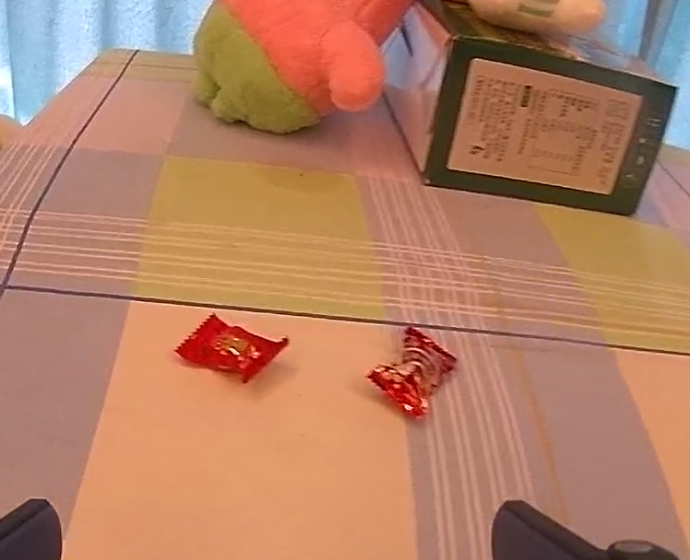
### What depth does the camera see the spot at (x=680, y=544) at? Give it in mm. Reply in plain English.
Around 303mm.

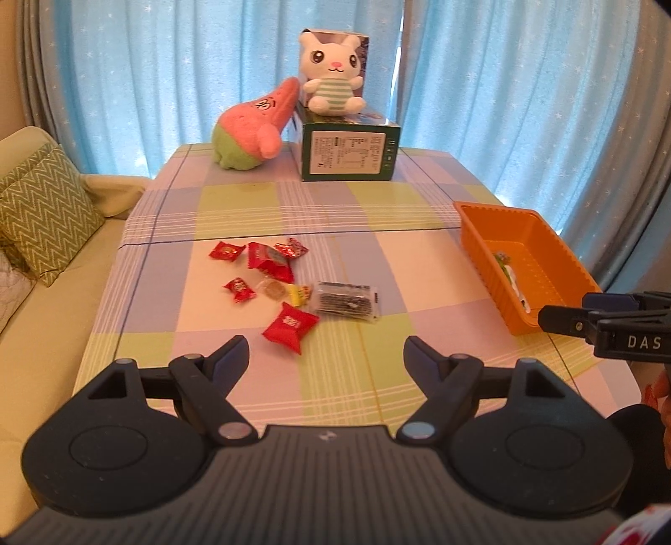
### What depth does the camera see the spot at (x=282, y=340) at? Give it in mm. Reply in plain English.
Around 327mm.

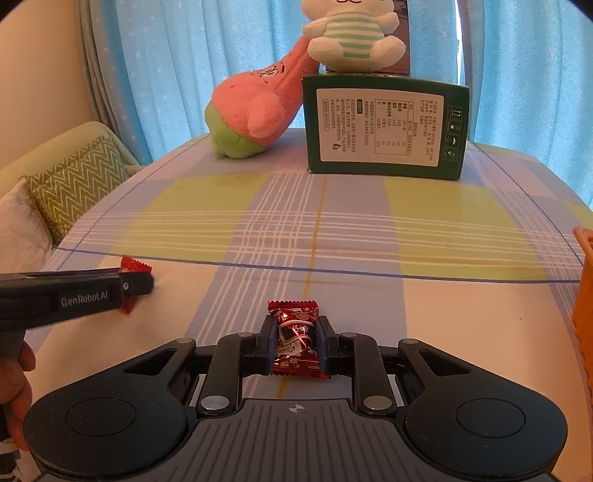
### What depth does the camera see the spot at (x=286, y=43) at? Give it in mm. Reply in plain English.
Around 580mm.

